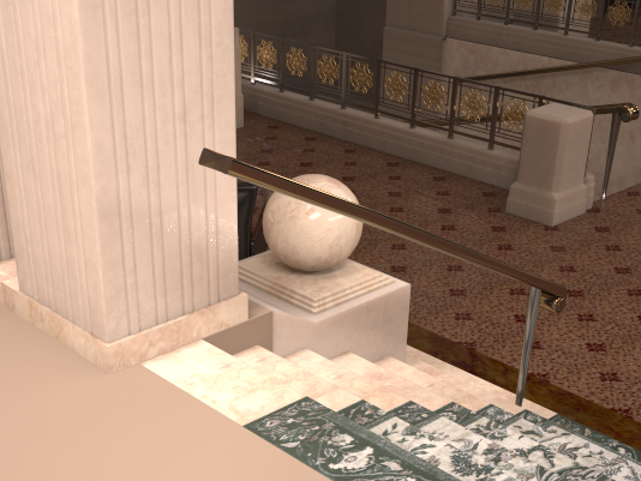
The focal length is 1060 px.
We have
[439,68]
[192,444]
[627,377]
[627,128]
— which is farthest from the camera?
[439,68]

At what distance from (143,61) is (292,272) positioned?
5.78 ft

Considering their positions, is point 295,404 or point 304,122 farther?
point 304,122

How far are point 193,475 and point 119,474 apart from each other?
0.26 metres

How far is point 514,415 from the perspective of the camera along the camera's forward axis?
4977 millimetres

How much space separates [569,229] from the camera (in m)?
8.42

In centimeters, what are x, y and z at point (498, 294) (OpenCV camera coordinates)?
(120, 37, 731)

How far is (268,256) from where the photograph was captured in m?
5.65

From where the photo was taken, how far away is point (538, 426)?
4.89 metres

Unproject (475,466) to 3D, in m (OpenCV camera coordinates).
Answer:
(0.58, 0.84, 3.91)

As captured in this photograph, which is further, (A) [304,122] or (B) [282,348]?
(A) [304,122]

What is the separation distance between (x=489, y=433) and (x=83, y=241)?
1910 millimetres

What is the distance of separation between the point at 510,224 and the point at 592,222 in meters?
0.64

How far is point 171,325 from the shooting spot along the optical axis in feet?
14.4

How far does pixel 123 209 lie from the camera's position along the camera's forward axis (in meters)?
4.08

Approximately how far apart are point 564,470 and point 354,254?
12.3ft

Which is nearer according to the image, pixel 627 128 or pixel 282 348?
pixel 282 348

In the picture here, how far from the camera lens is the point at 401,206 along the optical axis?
8855mm

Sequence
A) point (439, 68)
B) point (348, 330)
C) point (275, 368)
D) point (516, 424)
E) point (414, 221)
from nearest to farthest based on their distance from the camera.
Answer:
point (275, 368) → point (516, 424) → point (348, 330) → point (414, 221) → point (439, 68)

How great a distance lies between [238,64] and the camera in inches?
421

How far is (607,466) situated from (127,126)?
2.48 meters

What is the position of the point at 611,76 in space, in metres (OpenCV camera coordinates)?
(3.38, -1.86, 13.17)

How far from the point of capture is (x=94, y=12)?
3.77 metres
